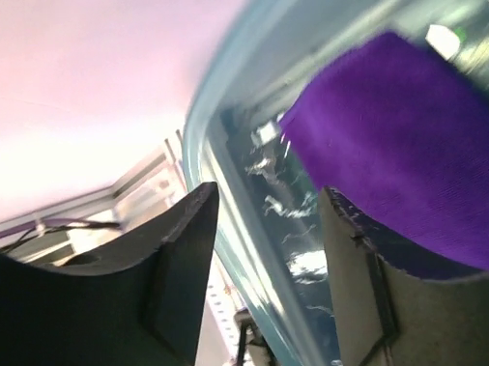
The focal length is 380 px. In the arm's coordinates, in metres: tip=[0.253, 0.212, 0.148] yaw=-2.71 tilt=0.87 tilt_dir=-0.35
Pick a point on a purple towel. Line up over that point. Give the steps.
Purple towel: pixel (388, 127)
Going straight down, the gripper lands at: (403, 133)
Error right in the picture ≈ -0.010 m
Error up in the picture ≈ 0.002 m
Picture right, in the arm's axes = (cos(yaw), sin(yaw)) = (cos(-2.71), sin(-2.71)) = (-0.908, -0.418)
Picture up, in the arm's axes = (-sin(yaw), cos(yaw)) = (0.418, -0.908)
Move = error right * picture right + error up * picture up = -0.010 * (-0.908, -0.418) + 0.002 * (0.418, -0.908) = (0.010, 0.002) m
Target = tip + move = (0.253, 0.212) + (0.010, 0.002) = (0.263, 0.214) m
Length of the move = sqrt(0.010^2 + 0.002^2) = 0.010 m
Lined up before the move (within 0.02 m)? 0.010 < 0.02, so yes
